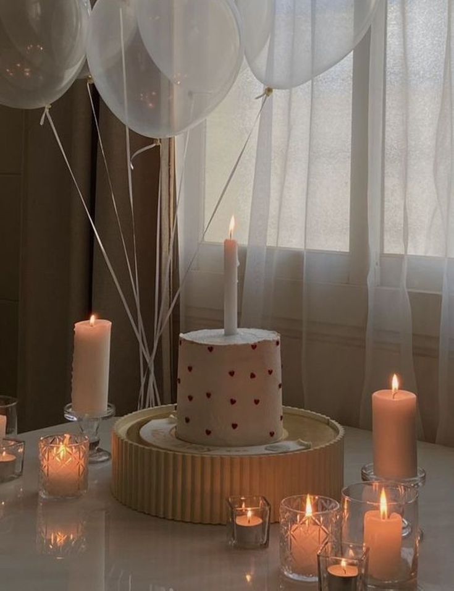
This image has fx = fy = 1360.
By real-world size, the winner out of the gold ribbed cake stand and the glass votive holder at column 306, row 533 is the gold ribbed cake stand.
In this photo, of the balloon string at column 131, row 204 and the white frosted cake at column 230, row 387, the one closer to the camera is the white frosted cake.
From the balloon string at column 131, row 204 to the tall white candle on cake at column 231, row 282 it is 0.5 metres.
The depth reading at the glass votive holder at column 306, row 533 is 1.5 metres.
